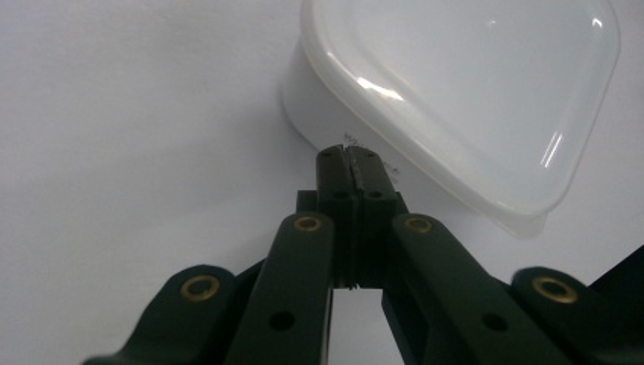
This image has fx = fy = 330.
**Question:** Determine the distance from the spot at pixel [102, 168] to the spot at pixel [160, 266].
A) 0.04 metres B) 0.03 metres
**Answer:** A

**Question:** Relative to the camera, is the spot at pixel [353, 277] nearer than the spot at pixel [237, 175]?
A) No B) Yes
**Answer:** B

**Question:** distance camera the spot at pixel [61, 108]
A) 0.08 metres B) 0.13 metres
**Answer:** B

